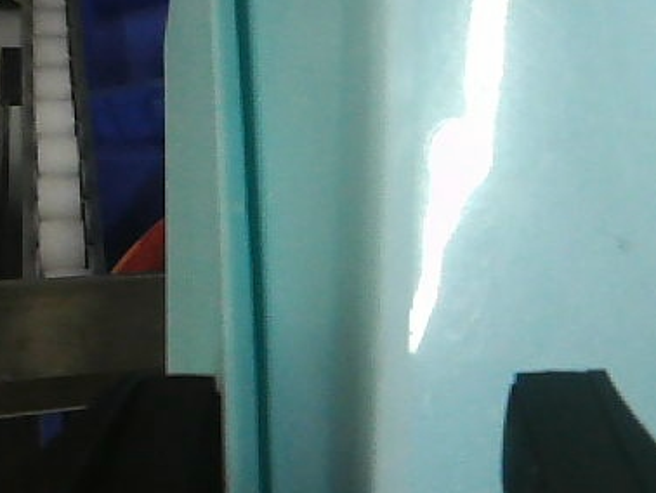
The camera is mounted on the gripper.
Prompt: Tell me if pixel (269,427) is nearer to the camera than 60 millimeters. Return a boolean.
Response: false

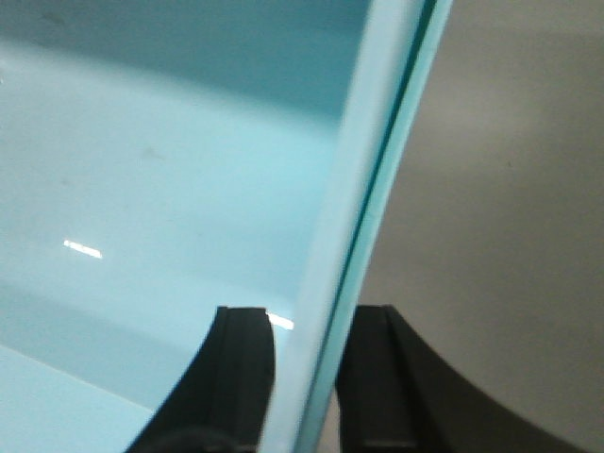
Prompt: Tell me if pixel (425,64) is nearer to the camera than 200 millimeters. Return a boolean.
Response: true

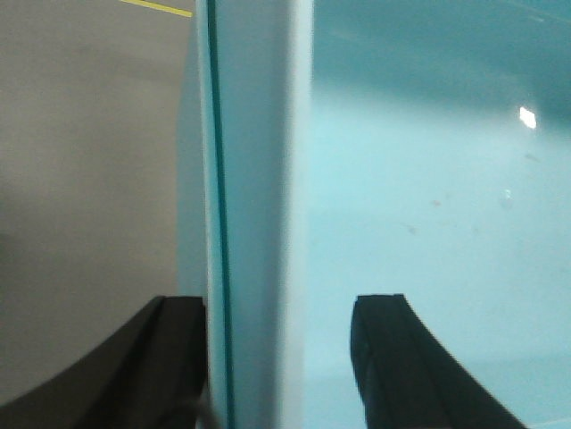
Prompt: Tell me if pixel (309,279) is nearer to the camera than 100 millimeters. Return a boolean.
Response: false

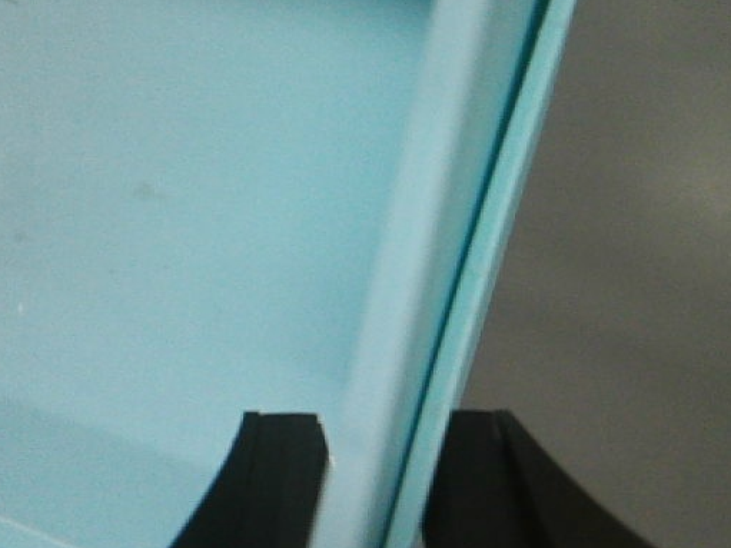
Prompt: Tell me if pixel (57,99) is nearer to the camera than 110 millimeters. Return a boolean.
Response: false

